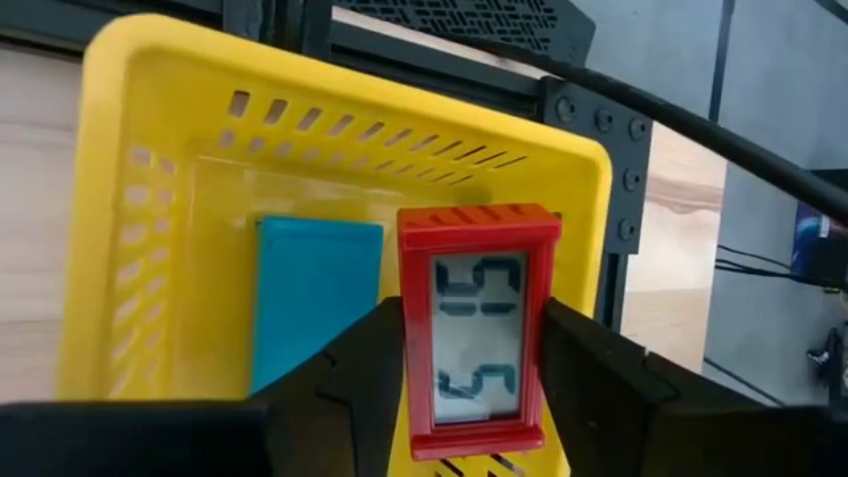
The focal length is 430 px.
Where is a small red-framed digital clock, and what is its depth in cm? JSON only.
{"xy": [475, 249], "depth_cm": 9.5}
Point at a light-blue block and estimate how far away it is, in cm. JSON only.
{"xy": [319, 253], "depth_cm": 12.1}
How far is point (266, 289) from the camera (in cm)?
11.6
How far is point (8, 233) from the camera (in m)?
0.102
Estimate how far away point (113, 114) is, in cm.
6.8
